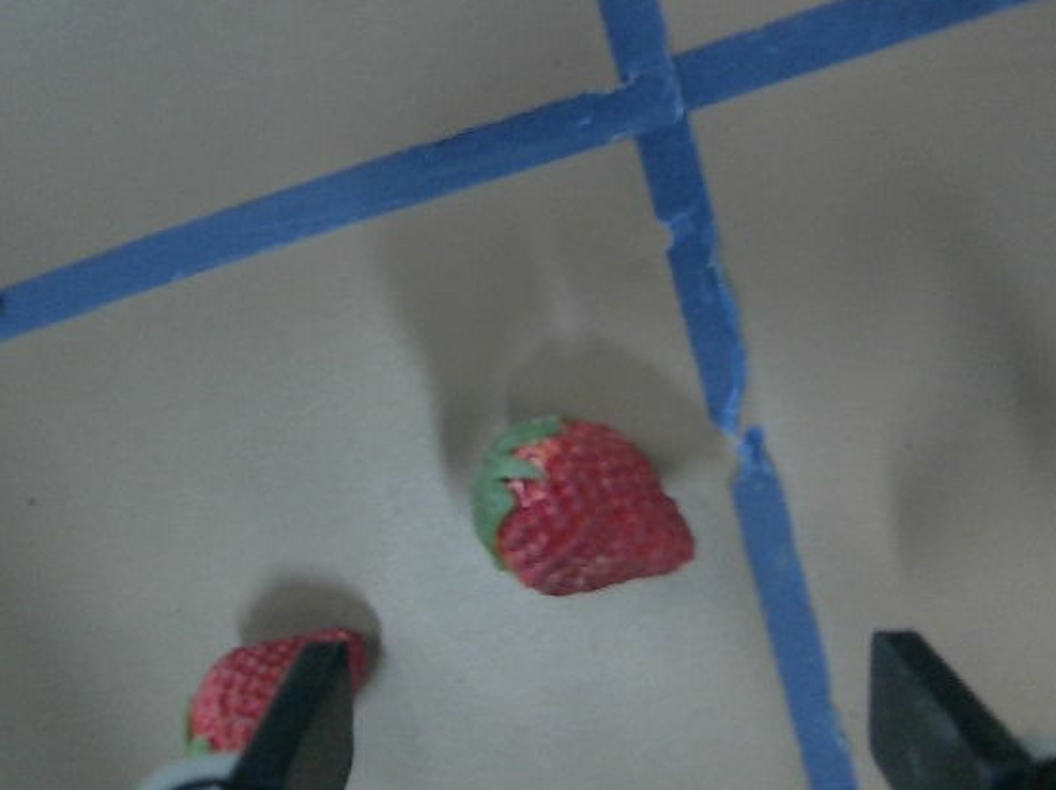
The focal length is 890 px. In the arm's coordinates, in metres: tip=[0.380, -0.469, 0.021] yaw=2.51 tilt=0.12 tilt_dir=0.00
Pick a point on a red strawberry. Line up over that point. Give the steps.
Red strawberry: pixel (575, 514)
Where the gripper would land: (607, 607)
Gap right in the picture: about -0.004 m
Gap up in the picture: about 0.031 m
Picture right, in the arm's axes = (cos(yaw), sin(yaw)) = (cos(2.51), sin(2.51)) = (-0.807, 0.590)
Picture up, in the arm's axes = (-sin(yaw), cos(yaw)) = (-0.590, -0.807)
Move = gap right * picture right + gap up * picture up = -0.004 * (-0.807, 0.590) + 0.031 * (-0.590, -0.807) = (-0.015, -0.027) m
Target = tip + move = (0.380, -0.469) + (-0.015, -0.027) = (0.365, -0.496) m
Length of the move = sqrt((-0.015)^2 + (-0.027)^2) = 0.031 m
Lined up before moving (within 0.02 m)? 0.031 >= 0.02, so no
